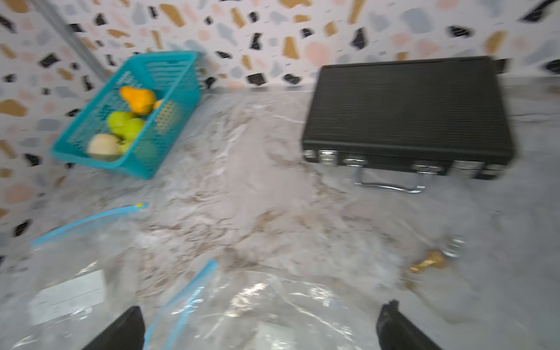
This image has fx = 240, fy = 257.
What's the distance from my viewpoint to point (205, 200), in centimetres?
47.0 cm

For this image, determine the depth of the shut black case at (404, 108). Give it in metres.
0.402 m

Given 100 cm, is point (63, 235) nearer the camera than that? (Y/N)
Y

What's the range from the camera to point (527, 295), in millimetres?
301 mm

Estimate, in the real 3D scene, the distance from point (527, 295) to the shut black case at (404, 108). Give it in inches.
10.6 in

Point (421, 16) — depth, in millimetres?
459 mm

